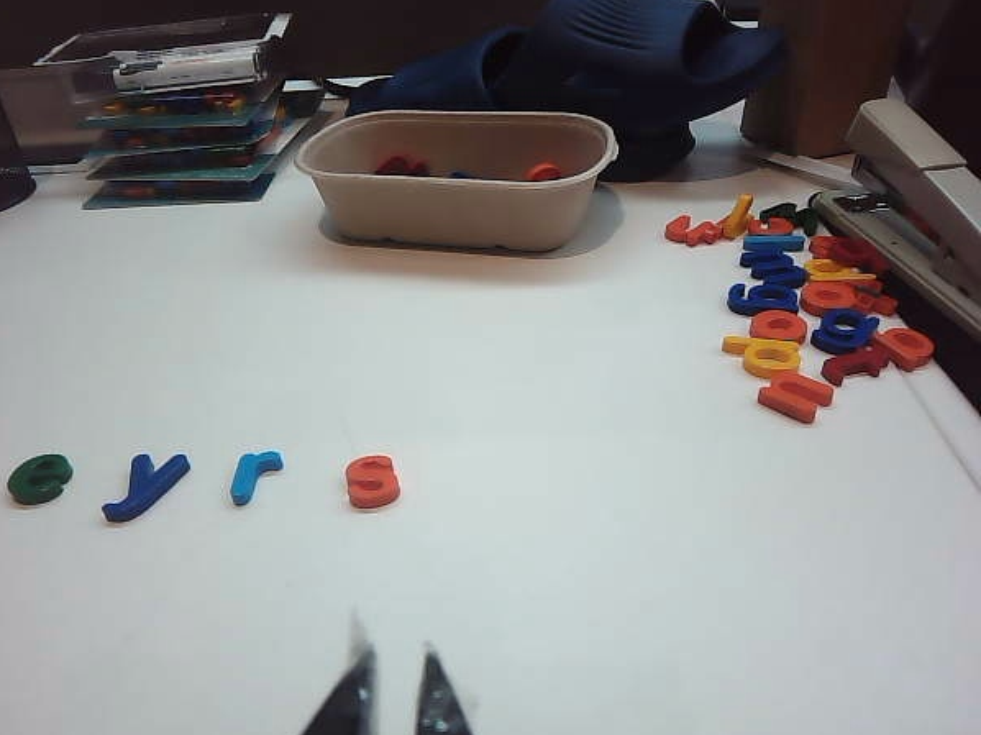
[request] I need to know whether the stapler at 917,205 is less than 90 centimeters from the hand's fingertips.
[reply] yes
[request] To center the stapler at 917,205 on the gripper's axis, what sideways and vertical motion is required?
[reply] right: 22.8 centimeters, down: 4.2 centimeters
